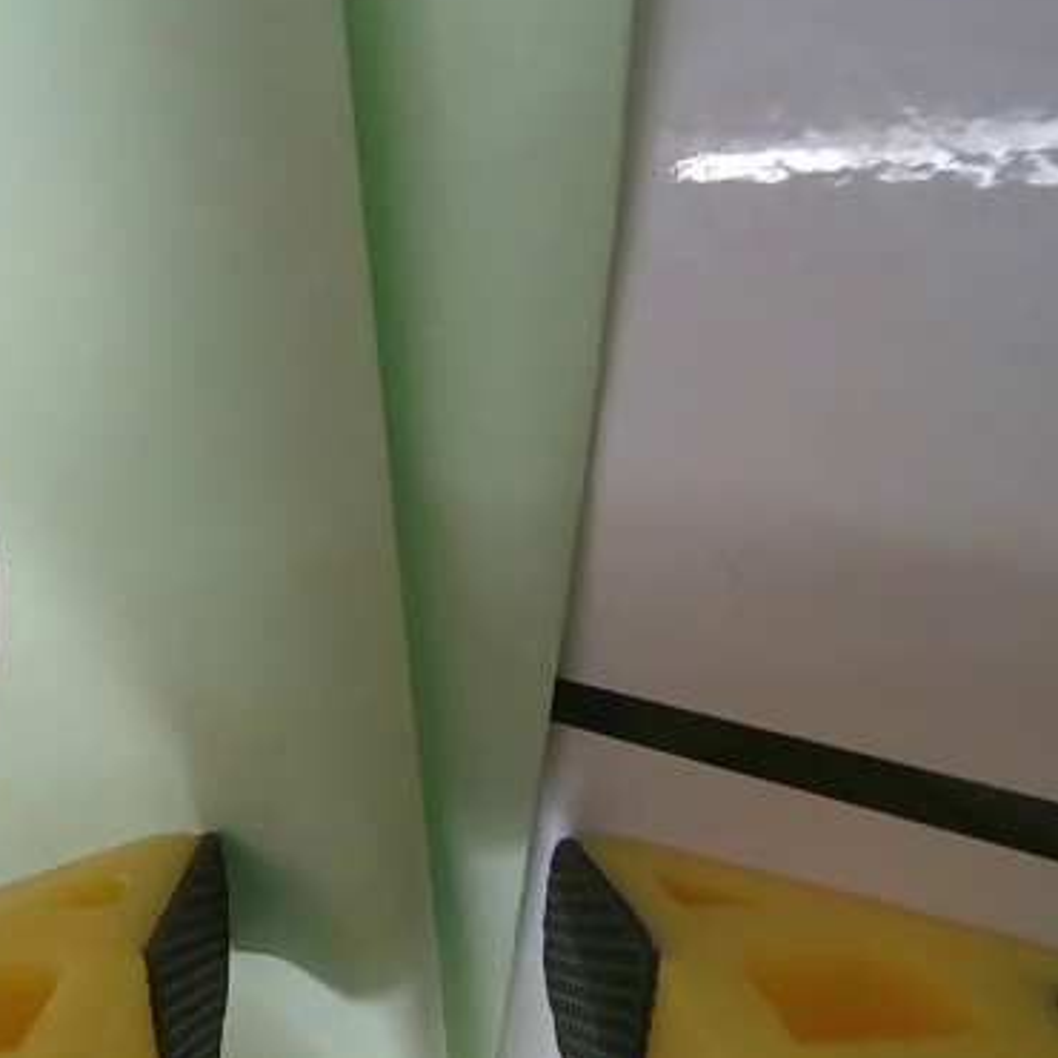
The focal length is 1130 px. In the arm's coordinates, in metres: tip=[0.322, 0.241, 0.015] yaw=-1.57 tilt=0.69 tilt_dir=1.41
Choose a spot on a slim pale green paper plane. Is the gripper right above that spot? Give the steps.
Slim pale green paper plane: at (107, 84)
Spot straight below the gripper: (401, 886)
Error right in the picture ≈ -0.019 m
Error up in the picture ≈ 0.063 m
Picture right, in the arm's axes = (cos(yaw), sin(yaw)) = (cos(-1.57), sin(-1.57)) = (0.001, -1.000)
Picture up, in the arm's axes = (-sin(yaw), cos(yaw)) = (1.000, 0.001)
Move = error right × picture right + error up × picture up = -0.019 × (0.001, -1.000) + 0.063 × (1.000, 0.001) = (0.063, 0.019) m
Goal = tip + move = (0.322, 0.241) + (0.063, 0.019) = (0.385, 0.260) m
Distance to move = √(0.063² + 0.019²) = 0.066 m
Lined up (within 0.02 m)? 0.066 ≥ 0.02, so no
